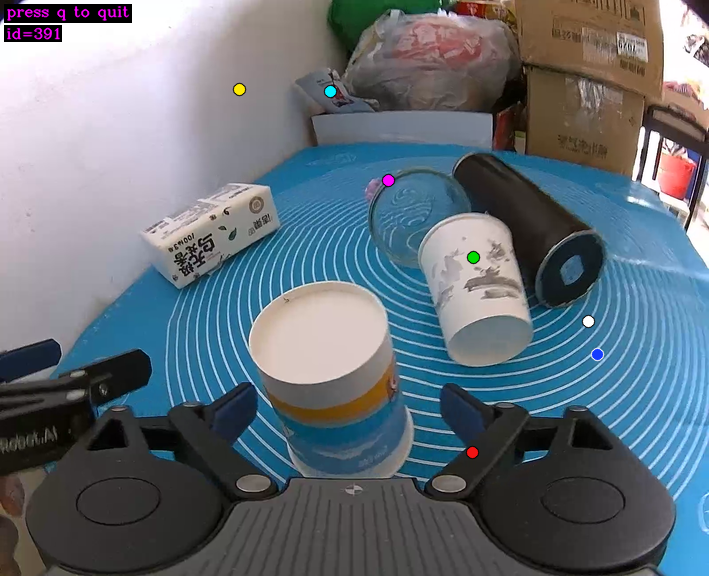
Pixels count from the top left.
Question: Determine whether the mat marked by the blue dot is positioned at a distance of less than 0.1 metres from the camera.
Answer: no

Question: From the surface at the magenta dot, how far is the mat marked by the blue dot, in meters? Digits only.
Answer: 0.198

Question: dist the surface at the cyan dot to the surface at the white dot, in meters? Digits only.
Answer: 0.567

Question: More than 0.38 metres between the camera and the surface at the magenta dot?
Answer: no

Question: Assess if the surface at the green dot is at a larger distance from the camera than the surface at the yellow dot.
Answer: no

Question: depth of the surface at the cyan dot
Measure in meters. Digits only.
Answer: 0.519

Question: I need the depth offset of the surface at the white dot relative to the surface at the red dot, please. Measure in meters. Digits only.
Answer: 0.134

